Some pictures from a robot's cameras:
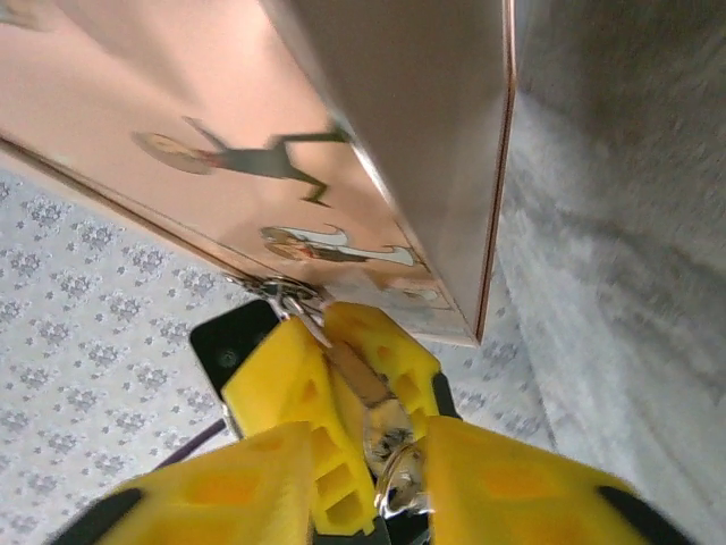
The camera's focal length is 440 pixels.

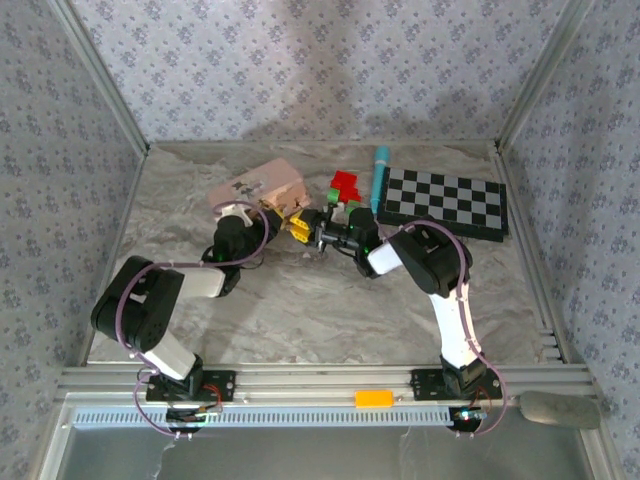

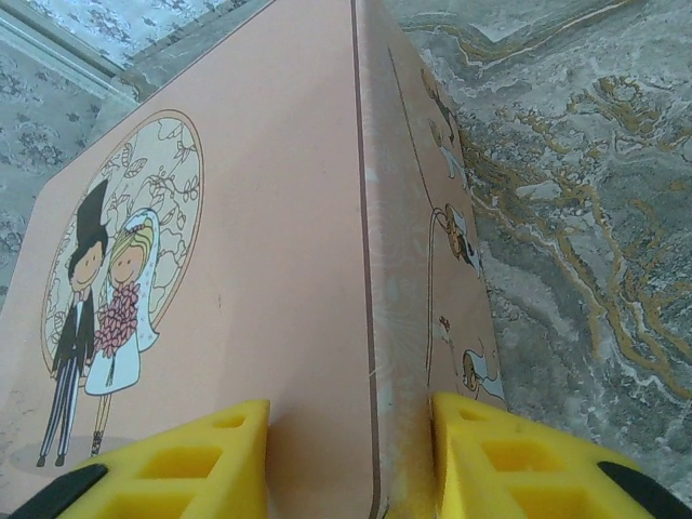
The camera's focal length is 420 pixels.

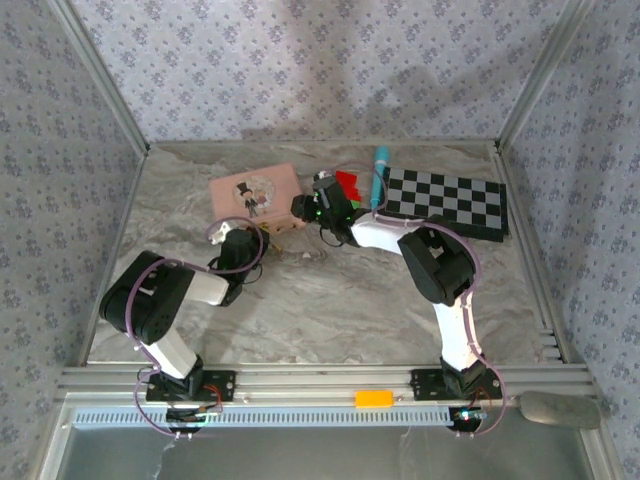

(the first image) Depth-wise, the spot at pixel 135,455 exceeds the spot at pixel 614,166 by 0.50m.
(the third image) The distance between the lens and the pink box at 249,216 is 0.12m.
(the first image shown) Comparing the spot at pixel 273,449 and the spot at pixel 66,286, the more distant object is the spot at pixel 66,286.
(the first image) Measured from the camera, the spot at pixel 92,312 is 0.67m away.
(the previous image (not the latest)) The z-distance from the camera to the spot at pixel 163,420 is 0.12m.
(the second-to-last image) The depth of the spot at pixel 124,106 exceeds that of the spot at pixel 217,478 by 0.40m.
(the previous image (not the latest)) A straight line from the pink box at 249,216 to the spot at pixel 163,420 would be 0.06m long.
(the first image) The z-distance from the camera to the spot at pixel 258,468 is 0.07m.
